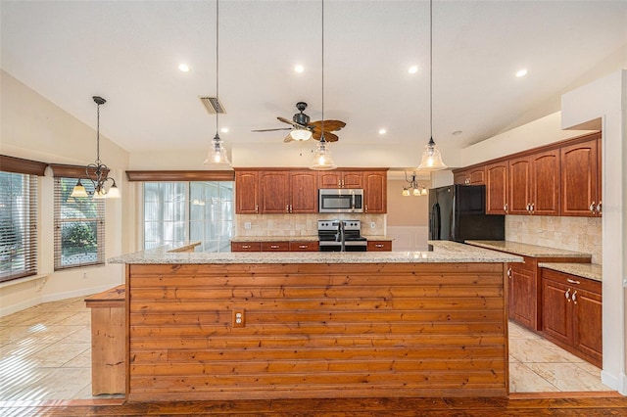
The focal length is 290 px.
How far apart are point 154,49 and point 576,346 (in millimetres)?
5092

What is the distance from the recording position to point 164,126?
4.57 meters

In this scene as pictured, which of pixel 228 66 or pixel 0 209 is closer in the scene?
pixel 228 66

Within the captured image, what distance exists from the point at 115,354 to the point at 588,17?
16.6 ft

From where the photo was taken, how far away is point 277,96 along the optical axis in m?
3.73

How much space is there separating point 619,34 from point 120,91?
5547 mm

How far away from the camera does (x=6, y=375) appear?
8.33 ft

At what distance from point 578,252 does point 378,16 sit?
348cm

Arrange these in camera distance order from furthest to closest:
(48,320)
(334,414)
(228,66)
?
(48,320)
(228,66)
(334,414)

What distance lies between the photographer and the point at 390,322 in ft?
7.14

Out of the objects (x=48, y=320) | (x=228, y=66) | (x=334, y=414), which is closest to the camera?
(x=334, y=414)

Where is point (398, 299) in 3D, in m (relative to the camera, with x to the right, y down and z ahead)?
(0.64, 0.68, 2.17)

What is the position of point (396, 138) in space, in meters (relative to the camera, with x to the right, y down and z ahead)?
(1.47, -1.25, 5.13)

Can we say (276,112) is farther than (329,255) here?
Yes

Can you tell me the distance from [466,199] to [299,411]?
3.96 m

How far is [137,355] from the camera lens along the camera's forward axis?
2.13m

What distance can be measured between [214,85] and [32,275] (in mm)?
4042

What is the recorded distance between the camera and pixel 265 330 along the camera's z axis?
2164mm

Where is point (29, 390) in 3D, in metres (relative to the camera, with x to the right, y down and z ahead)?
(-2.30, 1.47, 2.34)

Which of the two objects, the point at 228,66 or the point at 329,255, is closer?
the point at 329,255

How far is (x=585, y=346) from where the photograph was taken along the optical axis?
8.76 feet

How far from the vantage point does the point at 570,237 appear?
3545 mm

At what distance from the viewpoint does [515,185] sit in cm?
398
